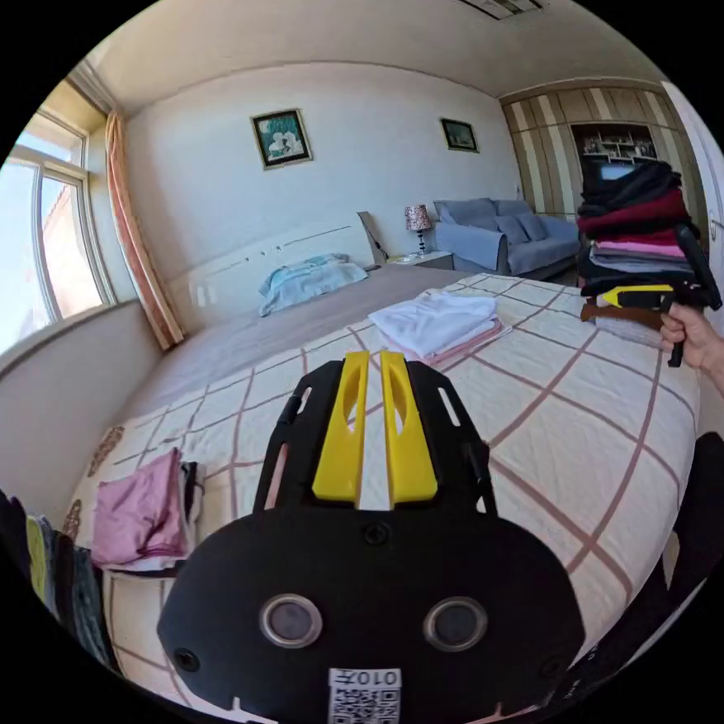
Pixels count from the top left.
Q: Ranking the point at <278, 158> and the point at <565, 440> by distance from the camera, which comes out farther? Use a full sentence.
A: Checking the point at <278, 158> against the point at <565, 440>, the farther from the camera turns out to be the point at <278, 158>.
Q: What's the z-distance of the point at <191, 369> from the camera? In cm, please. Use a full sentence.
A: The range from the camera to the point at <191, 369> is 99.5 cm.
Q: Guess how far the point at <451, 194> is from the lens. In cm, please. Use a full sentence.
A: The point at <451, 194> has a depth from the camera of 214.2 cm.
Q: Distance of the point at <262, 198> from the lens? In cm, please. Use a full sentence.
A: The camera sees the point at <262, 198> at a depth of 161.4 cm.
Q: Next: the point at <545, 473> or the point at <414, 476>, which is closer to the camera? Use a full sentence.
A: Of the point at <545, 473> and the point at <414, 476>, the lower depth value goes to the point at <414, 476>.
